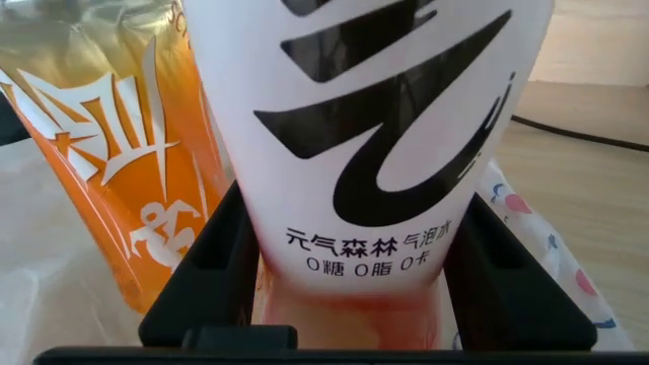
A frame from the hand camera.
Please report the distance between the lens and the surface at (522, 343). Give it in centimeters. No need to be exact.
Depth: 6 cm.
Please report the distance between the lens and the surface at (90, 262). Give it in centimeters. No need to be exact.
Depth: 18 cm.
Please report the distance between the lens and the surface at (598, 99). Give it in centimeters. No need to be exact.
Depth: 32 cm.
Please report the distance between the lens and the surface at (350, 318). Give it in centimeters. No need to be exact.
Depth: 9 cm.
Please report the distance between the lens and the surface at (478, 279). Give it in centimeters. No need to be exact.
Depth: 8 cm.
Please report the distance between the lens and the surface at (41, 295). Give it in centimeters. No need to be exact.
Depth: 16 cm.
